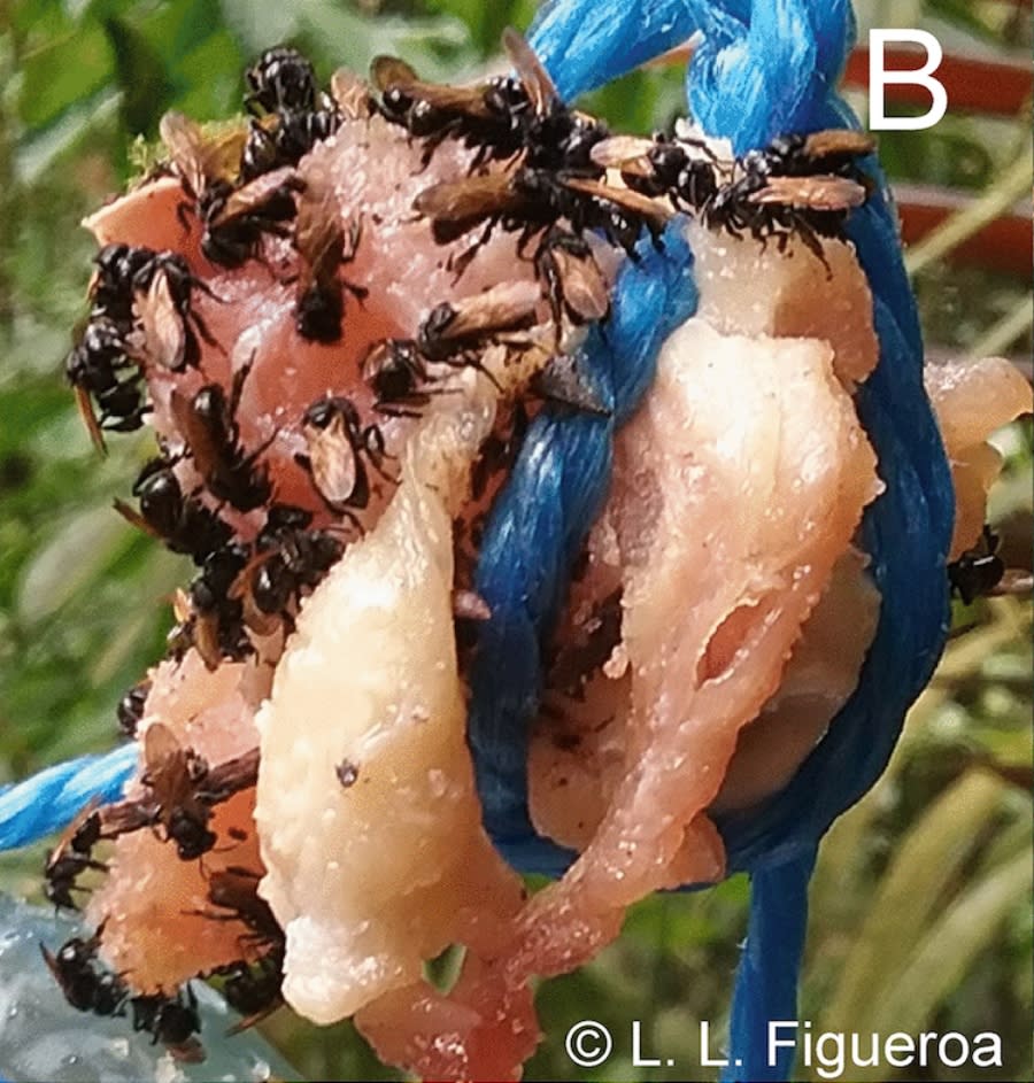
Operator: depth of the pale chicken fat seen at (379,757)
Robot: Approx. 5.6in.
Operator: The point at (504,733): more than 10in from the lens or not? (Y/N)
Robot: N.
Operator: Give me the depth of the point at (573,655).
Robot: Approx. 5.9in.
